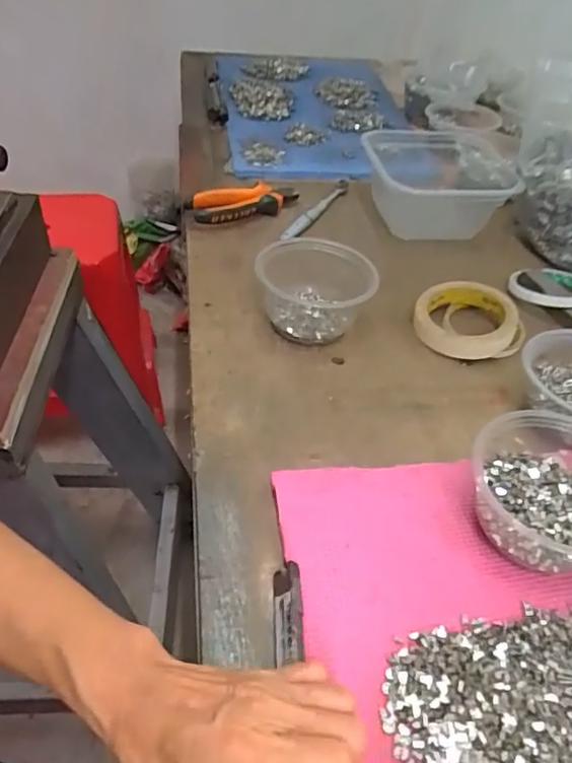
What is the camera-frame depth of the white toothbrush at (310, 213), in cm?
73.7
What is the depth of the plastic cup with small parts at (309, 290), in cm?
56.9
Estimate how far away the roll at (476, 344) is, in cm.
58.6
